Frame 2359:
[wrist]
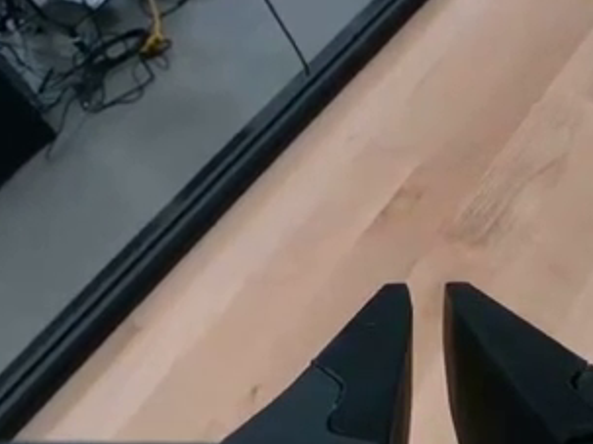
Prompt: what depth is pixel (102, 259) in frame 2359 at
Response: Looks like 1.92m.

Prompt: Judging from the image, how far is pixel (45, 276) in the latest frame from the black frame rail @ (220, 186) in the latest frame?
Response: Somewhere around 1.66m.

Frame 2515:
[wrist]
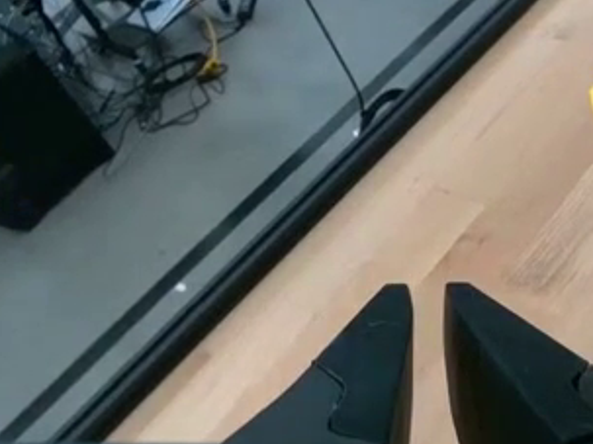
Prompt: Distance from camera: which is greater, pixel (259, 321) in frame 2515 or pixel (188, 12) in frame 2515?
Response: It would be pixel (188, 12) in frame 2515.

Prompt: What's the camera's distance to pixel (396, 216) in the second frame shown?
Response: Its depth is about 0.48m.

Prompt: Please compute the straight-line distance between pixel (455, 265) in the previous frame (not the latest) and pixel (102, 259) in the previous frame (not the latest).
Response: Around 1.69m, point to point.

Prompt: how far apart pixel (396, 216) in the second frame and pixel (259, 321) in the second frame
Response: I'd say 0.13m.

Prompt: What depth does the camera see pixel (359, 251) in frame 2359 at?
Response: Around 0.40m.

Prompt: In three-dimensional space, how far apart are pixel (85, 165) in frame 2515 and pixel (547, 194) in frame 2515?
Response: I'd say 2.31m.

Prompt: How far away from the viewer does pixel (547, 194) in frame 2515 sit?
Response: The camera is 0.43m from pixel (547, 194) in frame 2515.

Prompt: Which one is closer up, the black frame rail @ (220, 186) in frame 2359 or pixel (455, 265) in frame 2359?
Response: Pixel (455, 265) in frame 2359 is nearer.

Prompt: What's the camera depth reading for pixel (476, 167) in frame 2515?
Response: Its depth is about 0.47m.

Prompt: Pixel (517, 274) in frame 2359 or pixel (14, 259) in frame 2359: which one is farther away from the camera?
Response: The farther one is pixel (14, 259) in frame 2359.

